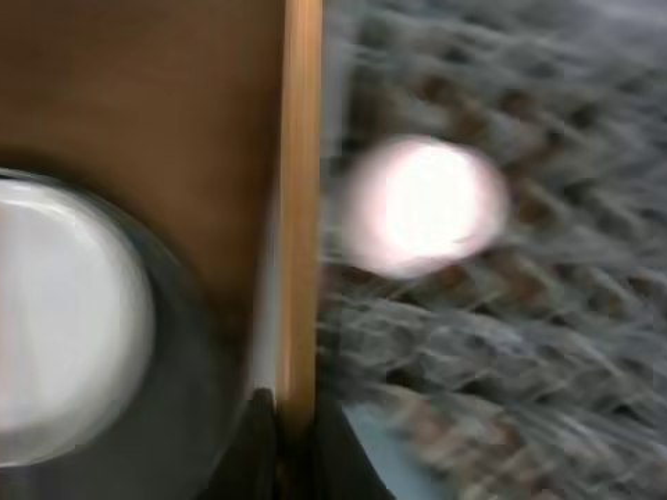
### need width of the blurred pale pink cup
Approximately 11.7 cm.

